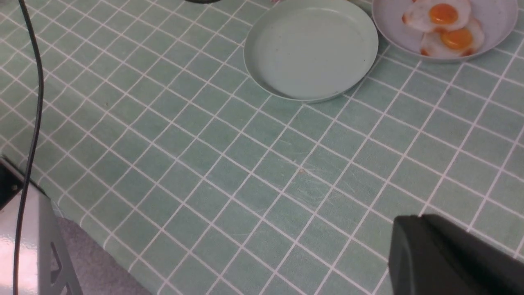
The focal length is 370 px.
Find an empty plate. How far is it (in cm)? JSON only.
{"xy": [310, 49], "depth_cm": 54.2}
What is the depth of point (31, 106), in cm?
59.6
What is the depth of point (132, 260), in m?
0.450
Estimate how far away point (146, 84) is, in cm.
57.5
